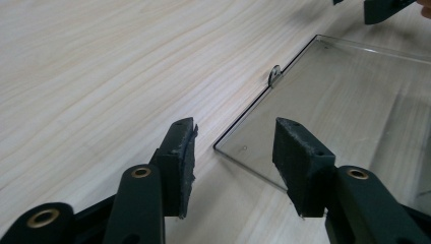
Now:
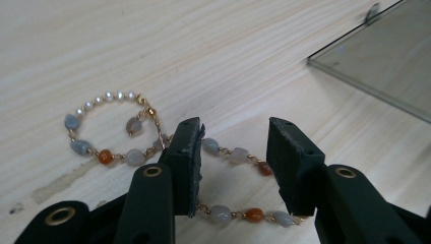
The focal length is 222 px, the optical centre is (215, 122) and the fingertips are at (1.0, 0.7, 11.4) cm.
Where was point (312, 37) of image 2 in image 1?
[219, 111]
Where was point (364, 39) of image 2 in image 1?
[271, 105]
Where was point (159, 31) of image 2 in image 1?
[23, 142]
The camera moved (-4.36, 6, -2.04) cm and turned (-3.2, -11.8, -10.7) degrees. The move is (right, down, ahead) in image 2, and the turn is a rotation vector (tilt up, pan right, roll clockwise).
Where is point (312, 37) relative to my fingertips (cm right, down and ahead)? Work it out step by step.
In image 1: (219, 111)
Lens distortion: small
Without the rotation = (219, 111) rotated by (3.2, 11.8, 10.7) degrees = (269, 103)
Parallax in y = 103 - 37 = 66 px
Pixels from centre = 103 - 122 = -19 px
Depth = (focal length × move down - pixels from centre × move ahead) / parallax = (222 × 6 - (-19) × (-2.04)) / 66 = (1332 - 38.76) / 66 = 1293.24 / 66 = 19.6 cm
Right of the camera ≈ 8.6 cm
Down from the camera ≈ -7.6 cm
Offset = (right, down, depth) - fingertips = (8.6, -7.6, 19.6) - (1.0, 0.7, 11.4) = (7.6, -8.3, 8.2) cm
Would the fingertips close on that exact spot? no
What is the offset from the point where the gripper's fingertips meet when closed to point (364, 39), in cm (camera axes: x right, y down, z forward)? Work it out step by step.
In image 1: (271, 105)
Lens distortion: small
Without the rotation = (271, 105) rotated by (3.2, 11.8, 10.7) degrees = (327, 107)
Parallax in y = 107 - 39 = 68 px
Pixels from centre = 107 - 122 = -15 px
Depth = (focal length × move down - pixels from centre × move ahead) / parallax = (222 × 6 - (-15) × (-2.04)) / 68 = (1332 - 30.6) / 68 = 1301.4 / 68 = 19.1 cm
Right of the camera ≈ 13.0 cm
Down from the camera ≈ -7.3 cm
Offset = (right, down, depth) - fingertips = (13.0, -7.3, 19.1) - (1.0, 0.7, 11.4) = (12.0, -8.0, 7.7) cm
Would the fingertips close on that exact spot? no
